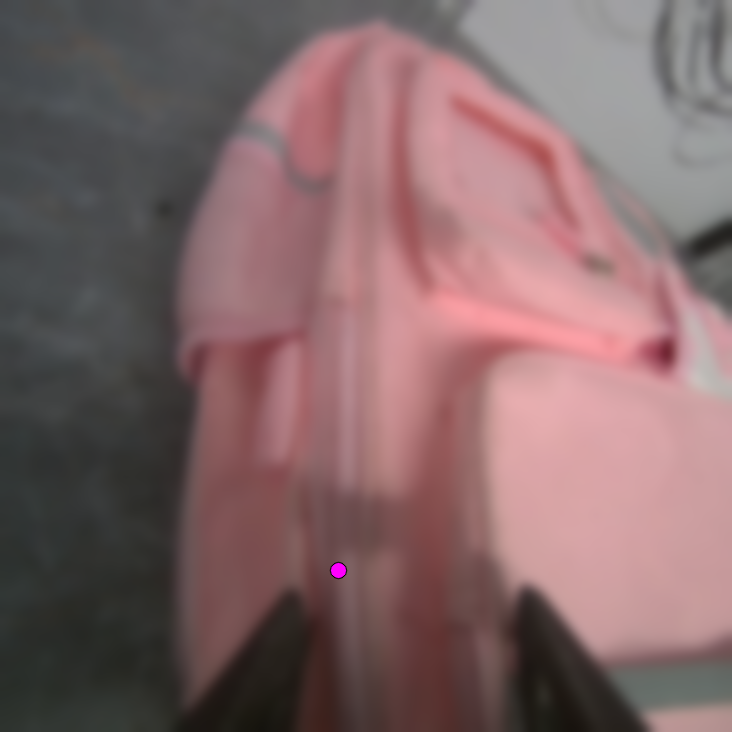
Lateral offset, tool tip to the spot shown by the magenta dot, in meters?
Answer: left by 0.017 metres
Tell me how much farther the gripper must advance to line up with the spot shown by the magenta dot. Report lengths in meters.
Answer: 0.005 metres
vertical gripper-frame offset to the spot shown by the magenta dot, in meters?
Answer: up by 0.006 metres
